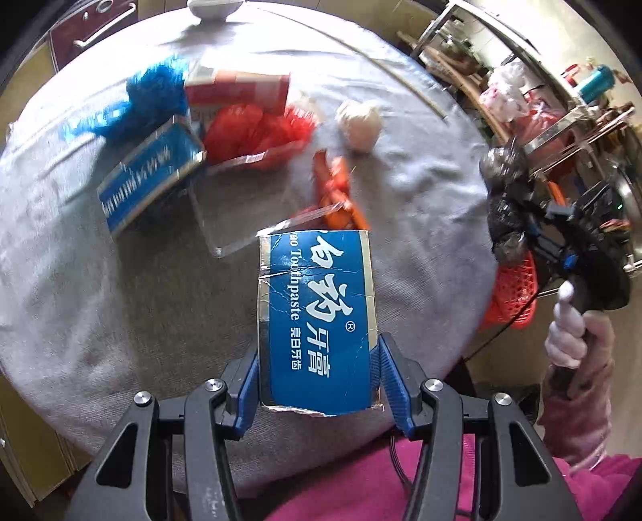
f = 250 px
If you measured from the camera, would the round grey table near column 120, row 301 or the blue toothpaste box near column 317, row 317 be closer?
The blue toothpaste box
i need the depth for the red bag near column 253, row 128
142 millimeters
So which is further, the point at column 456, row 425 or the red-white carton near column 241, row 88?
The red-white carton near column 241, row 88
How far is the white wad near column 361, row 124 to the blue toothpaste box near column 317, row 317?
177 millimeters
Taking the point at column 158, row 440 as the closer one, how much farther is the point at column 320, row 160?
121 millimeters
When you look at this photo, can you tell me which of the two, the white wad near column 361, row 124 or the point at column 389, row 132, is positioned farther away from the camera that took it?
The point at column 389, row 132
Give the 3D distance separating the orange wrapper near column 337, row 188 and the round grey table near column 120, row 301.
176 millimeters
